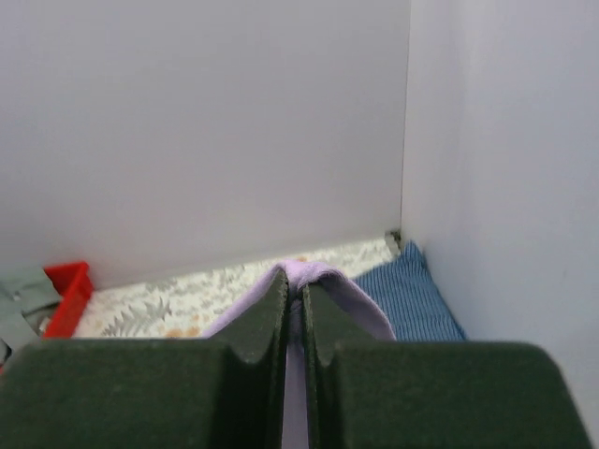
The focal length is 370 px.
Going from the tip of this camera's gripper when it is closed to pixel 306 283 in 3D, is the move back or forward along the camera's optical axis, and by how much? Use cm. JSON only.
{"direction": "back", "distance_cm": 2.6}

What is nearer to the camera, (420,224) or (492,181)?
(492,181)

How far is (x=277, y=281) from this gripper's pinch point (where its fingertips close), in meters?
0.024

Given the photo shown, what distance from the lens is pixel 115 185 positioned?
30.45 inches

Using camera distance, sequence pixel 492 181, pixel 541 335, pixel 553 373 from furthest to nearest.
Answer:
pixel 492 181, pixel 541 335, pixel 553 373

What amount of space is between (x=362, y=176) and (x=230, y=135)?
0.304 m

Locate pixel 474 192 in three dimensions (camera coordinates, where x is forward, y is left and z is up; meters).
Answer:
(0.529, -0.252, 0.053)

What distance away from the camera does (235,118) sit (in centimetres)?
72.1

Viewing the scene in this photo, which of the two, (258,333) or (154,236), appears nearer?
(258,333)

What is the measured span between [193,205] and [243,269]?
0.642ft

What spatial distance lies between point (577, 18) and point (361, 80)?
42.5 cm

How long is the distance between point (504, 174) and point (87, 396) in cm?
50.0

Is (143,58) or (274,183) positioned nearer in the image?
(143,58)

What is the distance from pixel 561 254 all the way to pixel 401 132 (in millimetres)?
469

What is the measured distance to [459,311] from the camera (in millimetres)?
654

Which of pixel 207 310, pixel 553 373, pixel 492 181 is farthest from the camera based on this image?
pixel 207 310

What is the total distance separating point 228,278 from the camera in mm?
874

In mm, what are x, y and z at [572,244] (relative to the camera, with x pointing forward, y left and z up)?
(356, -267, -16)

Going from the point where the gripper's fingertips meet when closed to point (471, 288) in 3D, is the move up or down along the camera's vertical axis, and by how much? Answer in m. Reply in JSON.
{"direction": "down", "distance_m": 0.077}

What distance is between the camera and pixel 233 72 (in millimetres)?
671

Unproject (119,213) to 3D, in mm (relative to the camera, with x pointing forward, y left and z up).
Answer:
(815, 402, 33)

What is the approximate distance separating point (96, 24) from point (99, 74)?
0.080m

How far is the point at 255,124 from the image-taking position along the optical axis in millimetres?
733

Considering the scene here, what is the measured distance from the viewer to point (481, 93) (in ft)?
1.529

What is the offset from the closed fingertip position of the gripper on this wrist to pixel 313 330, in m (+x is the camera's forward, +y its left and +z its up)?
(-0.065, -0.004, -0.004)

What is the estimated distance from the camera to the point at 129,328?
78.8 centimetres

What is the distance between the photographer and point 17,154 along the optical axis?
0.712 m
